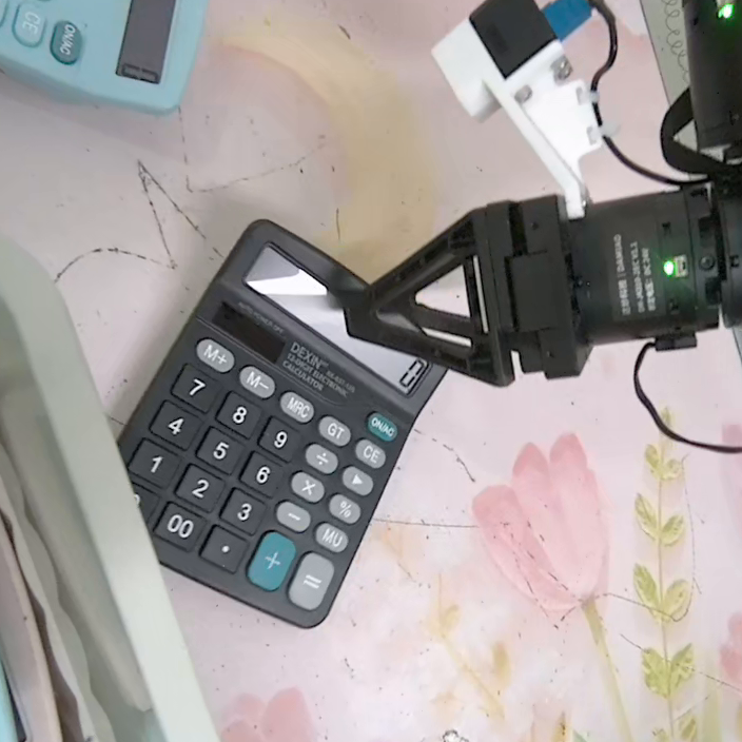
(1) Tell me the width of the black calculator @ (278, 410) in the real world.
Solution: approx. 0.12 metres
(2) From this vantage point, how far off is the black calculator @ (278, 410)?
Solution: approx. 0.33 metres
